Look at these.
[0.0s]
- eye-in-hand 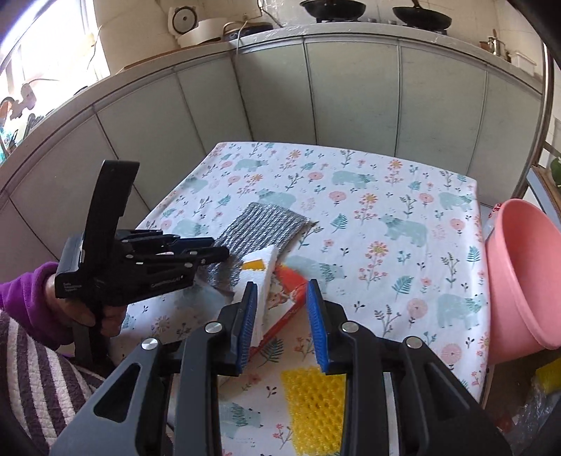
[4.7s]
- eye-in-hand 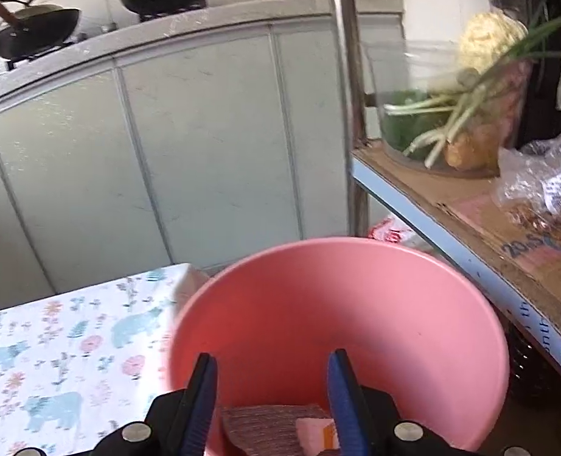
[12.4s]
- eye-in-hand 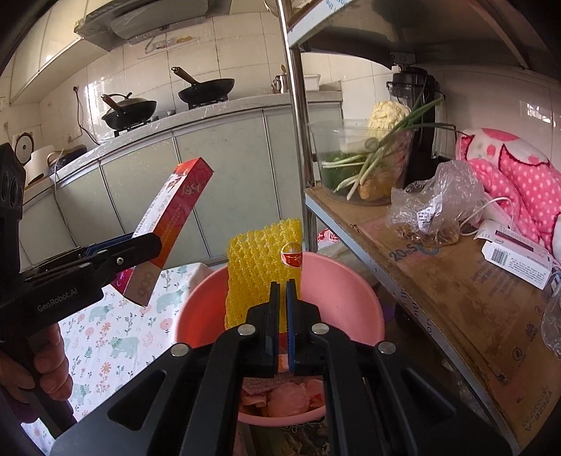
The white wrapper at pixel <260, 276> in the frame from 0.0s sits 18.1 cm from the camera.
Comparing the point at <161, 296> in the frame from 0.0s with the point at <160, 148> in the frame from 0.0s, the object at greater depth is the point at <160, 148> in the frame from 0.0s.
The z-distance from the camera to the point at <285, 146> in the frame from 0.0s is 38.6 cm.
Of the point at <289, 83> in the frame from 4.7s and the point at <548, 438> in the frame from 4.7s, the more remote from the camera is the point at <289, 83> in the frame from 4.7s.
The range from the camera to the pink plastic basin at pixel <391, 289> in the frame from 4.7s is 31.2 cm.
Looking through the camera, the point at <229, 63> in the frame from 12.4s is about 108.2 cm away.
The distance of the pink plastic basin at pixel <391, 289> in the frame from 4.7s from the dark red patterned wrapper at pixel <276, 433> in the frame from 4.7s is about 16.2 cm.
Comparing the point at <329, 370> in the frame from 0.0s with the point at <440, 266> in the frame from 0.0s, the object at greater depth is the point at <440, 266> in the frame from 0.0s.
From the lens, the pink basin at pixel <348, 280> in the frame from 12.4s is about 25.7 cm away.
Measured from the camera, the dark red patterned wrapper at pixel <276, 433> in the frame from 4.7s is 29.1 cm away.
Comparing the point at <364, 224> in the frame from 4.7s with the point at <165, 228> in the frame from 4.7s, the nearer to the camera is the point at <364, 224> in the frame from 4.7s.
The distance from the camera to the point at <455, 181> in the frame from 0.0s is 25.5 cm.
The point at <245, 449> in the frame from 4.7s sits 26.0 cm from the camera.
